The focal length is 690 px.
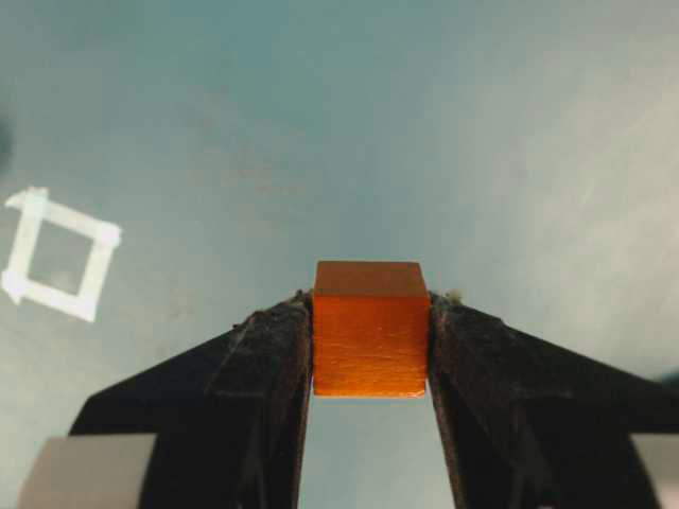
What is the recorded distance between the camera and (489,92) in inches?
15.28

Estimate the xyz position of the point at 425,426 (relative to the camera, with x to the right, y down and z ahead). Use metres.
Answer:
(0.061, 0.109, 0.462)

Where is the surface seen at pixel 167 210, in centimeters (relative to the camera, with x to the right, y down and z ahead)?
(-10.3, -3.3, 42.0)

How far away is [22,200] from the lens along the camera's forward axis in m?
0.422

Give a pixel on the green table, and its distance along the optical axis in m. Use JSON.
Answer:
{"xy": [424, 127], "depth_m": 0.397}

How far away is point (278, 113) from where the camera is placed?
39.7 centimetres

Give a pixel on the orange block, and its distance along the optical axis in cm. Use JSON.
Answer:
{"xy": [370, 330], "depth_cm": 13.6}

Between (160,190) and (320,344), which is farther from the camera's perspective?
(160,190)

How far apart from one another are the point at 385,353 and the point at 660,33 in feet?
1.061

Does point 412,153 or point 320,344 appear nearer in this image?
point 320,344

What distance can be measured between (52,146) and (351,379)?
0.332 m

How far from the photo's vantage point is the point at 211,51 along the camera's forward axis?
0.387m

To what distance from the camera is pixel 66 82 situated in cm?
39.6

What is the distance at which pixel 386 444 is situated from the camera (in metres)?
0.468

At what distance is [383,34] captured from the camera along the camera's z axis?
38.0 cm

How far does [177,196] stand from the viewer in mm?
417

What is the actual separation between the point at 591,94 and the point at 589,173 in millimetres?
45

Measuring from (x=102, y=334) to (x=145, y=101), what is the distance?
155 millimetres
